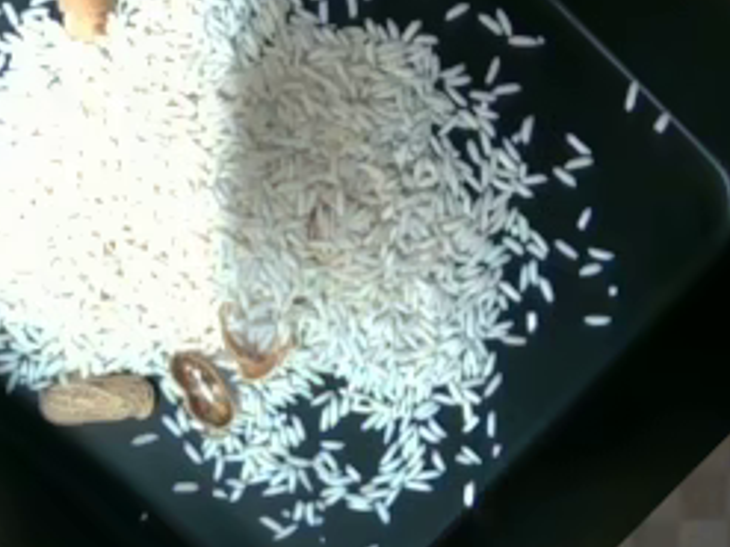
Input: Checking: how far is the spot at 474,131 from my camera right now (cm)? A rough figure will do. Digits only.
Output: 24
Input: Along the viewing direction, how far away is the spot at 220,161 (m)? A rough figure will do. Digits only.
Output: 0.23
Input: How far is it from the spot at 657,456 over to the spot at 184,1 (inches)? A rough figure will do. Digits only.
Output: 6
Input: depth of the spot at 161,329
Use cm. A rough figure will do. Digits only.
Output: 23
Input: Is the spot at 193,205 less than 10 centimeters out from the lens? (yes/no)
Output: no
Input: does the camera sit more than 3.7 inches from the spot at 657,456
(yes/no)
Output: yes
